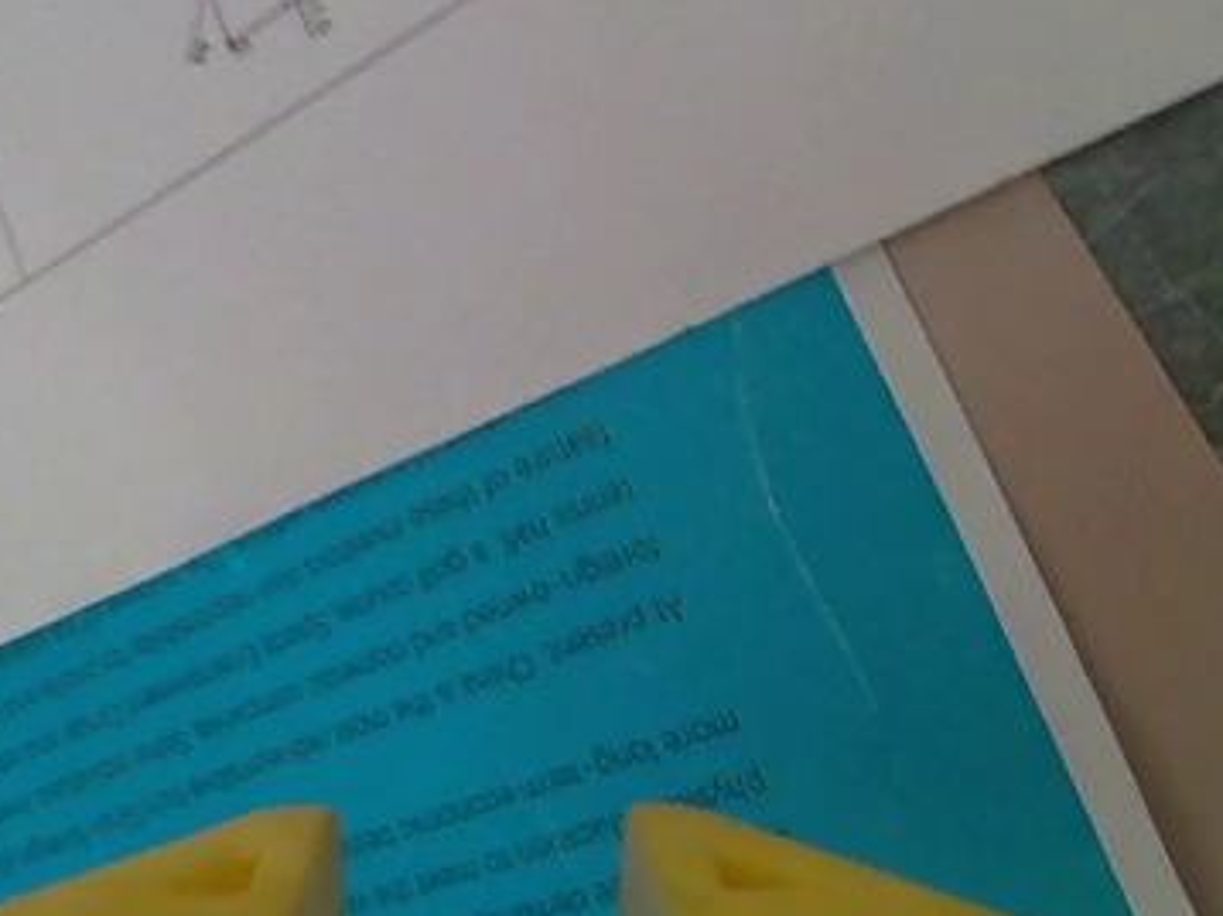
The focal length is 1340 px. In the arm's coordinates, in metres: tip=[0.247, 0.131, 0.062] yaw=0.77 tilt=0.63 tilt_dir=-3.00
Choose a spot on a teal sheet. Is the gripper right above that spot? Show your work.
Teal sheet: at (739, 579)
Going straight down, the gripper lands at: (731, 668)
Error right in the picture: about 0.001 m
Error up in the picture: about 0.009 m
Picture right, in the arm's axes = (cos(yaw), sin(yaw)) = (cos(0.77), sin(0.77)) = (0.718, 0.696)
Picture up, in the arm's axes = (-sin(yaw), cos(yaw)) = (-0.696, 0.718)
Move = error right * picture right + error up * picture up = 0.001 * (0.718, 0.696) + 0.009 * (-0.696, 0.718) = (-0.006, 0.007) m
Goal = tip + move = (0.247, 0.131) + (-0.006, 0.007) = (0.241, 0.138) m
Length of the move = sqrt((-0.006)^2 + 0.007^2) = 0.009 m
Lined up (within 0.02 m)? 0.009 < 0.02, so yes
